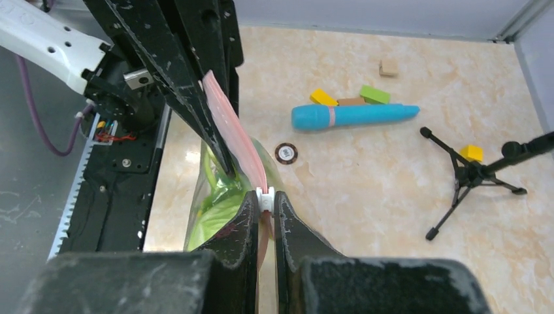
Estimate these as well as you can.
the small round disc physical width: 0.040 m
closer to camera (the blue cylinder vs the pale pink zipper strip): the pale pink zipper strip
